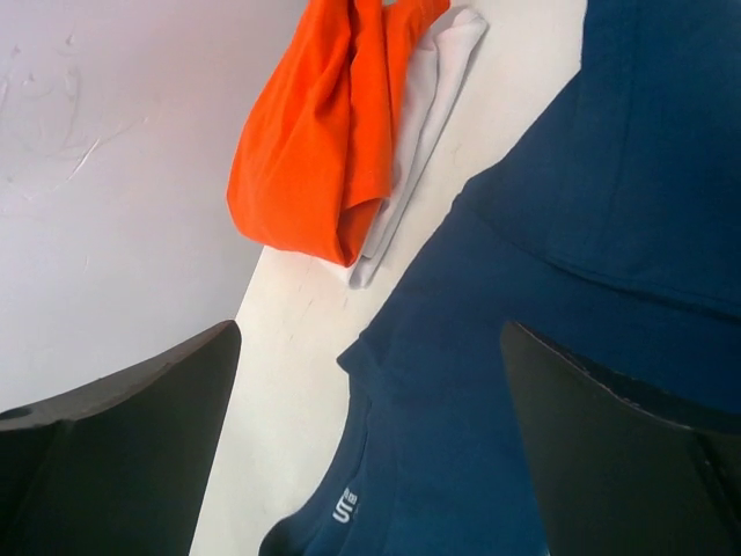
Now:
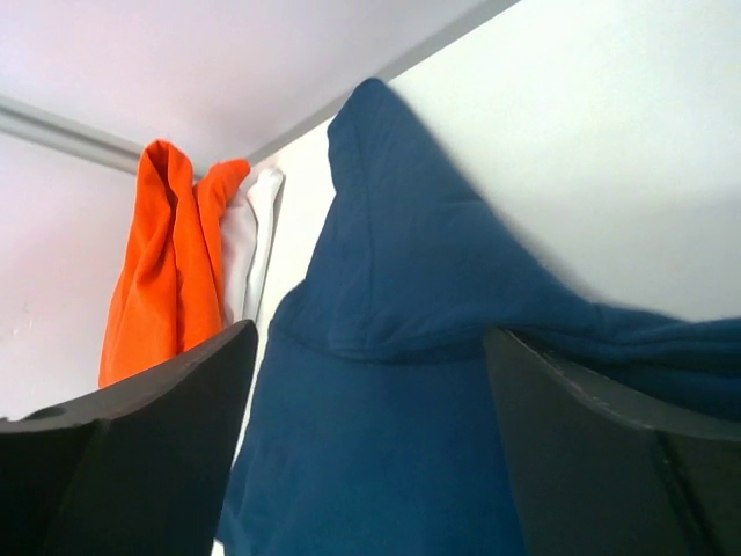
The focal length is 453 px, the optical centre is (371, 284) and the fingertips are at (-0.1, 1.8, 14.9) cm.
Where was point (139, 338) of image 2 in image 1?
[303, 172]
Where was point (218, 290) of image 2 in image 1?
[393, 142]
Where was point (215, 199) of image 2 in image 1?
[409, 36]
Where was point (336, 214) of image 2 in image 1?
[575, 100]
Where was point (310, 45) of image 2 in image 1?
out of view
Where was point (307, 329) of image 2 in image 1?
[507, 221]
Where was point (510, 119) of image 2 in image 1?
out of view
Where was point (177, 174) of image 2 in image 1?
out of view
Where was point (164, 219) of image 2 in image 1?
[344, 44]
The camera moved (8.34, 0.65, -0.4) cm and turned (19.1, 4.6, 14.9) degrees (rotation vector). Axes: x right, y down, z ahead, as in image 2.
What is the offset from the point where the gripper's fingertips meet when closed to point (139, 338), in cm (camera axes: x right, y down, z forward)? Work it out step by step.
In image 1: (303, 172)
Lens distortion: small
With the camera's turn undone = (303, 172) rotated by (-19.1, -4.6, -14.9) degrees = (260, 349)
Disparity in x = 260 - 139 = 121 px
Pixels from centre = 260 - 371 = -111 px
Depth = (focal length * move right - pixels from centre * move ahead) / disparity = (453 * 8.34 - (-111) * (-0.4)) / 121 = (3778.02 - 44.4) / 121 = 3733.62 / 121 = 30.9 cm
Right of the camera: about -16.0 cm
Down from the camera: about 3.8 cm
Offset = (right, down, depth) - fingertips = (-16.0, 3.8, 30.9) - (-0.1, 1.8, 14.9) = (-15.9, 2.0, 16.0) cm
Between the fingers? no
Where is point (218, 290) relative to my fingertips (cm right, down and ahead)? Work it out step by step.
In image 1: (393, 142)
Lens distortion: small
With the camera's turn undone = (393, 142) rotated by (-19.1, -4.6, -14.9) degrees = (340, 300)
Disparity in x = 340 - 218 = 122 px
Pixels from centre = 340 - 371 = -31 px
Depth = (focal length * move right - pixels from centre * move ahead) / disparity = (453 * 8.34 - (-31) * (-0.4)) / 122 = (3778.02 - 12.4) / 122 = 3765.62 / 122 = 30.9 cm
Right of the camera = (x - centre x) * depth / focal length = (218 - 371) * 30.9 / 453 = -10.4 cm
Down from the camera = (y - centre y) * depth / focal length = (290 - 284) * 30.9 / 453 = 0.4 cm
Offset = (right, down, depth) - fingertips = (-10.4, 0.4, 30.9) - (-0.1, 1.8, 14.9) = (-10.3, -1.4, 16.0) cm
Between the fingers? no
